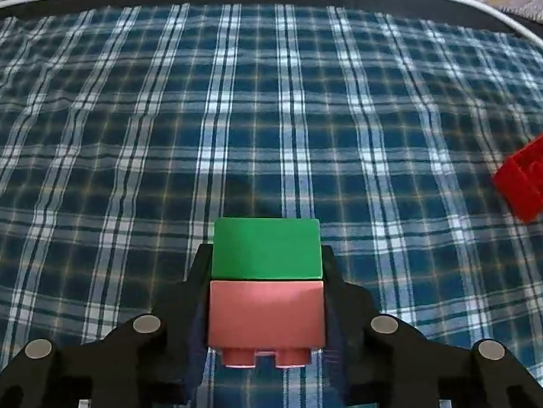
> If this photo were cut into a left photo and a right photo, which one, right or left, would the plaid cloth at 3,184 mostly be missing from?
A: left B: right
B
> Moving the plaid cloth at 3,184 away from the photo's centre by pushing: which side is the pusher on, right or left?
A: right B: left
A
